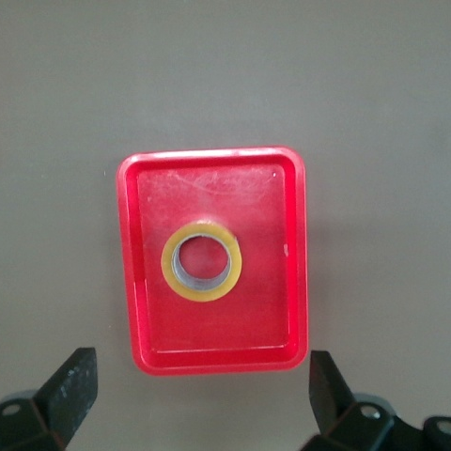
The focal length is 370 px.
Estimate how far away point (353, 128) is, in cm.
53.0
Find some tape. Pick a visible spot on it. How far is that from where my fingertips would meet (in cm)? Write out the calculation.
Where the fingertips would meet: pixel (206, 359), depth ≈ 16.4 cm
Tape: pixel (194, 288), depth ≈ 51.9 cm
Ahead = object depth − fingertip depth = 51.9 − 16.4 = 35.5 cm
Right of the fingertips ≈ -4.1 cm
Down from the fingertips ≈ 2.8 cm
Straight-line distance = √(ahead² + right² + down²) = √(35.5² + (-4.1)² + 2.8²) = 35.8 cm
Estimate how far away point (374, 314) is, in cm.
56.9
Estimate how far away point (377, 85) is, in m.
0.52
